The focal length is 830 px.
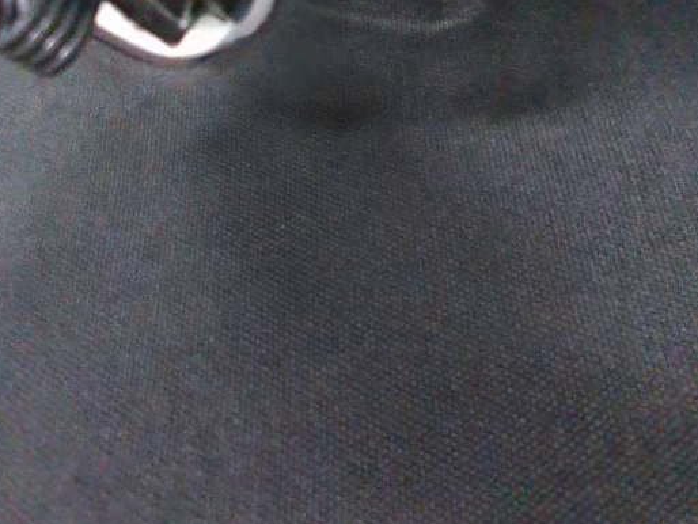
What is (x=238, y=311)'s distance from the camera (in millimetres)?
108

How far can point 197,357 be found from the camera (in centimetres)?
10.6

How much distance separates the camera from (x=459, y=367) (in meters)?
0.097

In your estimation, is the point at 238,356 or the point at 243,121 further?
the point at 243,121

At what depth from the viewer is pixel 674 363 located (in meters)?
0.092

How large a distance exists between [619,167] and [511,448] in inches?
1.57

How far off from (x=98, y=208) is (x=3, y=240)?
0.015 metres

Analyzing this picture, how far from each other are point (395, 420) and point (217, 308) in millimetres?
29

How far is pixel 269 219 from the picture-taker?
11.5 centimetres

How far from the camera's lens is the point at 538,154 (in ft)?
0.363

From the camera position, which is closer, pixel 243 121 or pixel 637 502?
pixel 637 502

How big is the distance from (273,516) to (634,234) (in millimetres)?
54

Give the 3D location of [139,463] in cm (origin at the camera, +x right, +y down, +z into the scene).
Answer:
(-2.5, 2.4, 10.0)

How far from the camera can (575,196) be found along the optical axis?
0.106 m

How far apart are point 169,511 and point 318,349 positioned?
0.025 meters

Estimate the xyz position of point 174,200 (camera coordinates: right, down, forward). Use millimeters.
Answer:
(-25, -9, 121)

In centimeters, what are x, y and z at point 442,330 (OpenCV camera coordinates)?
(1.1, 0.8, 10.0)

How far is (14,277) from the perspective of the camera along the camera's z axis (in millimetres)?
120

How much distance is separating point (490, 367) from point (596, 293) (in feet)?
0.050

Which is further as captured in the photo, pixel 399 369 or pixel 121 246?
pixel 121 246

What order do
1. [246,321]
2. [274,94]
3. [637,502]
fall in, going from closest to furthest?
[637,502] < [246,321] < [274,94]

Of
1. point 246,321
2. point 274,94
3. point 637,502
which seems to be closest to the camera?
point 637,502

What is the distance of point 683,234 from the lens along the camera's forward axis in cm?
10.0
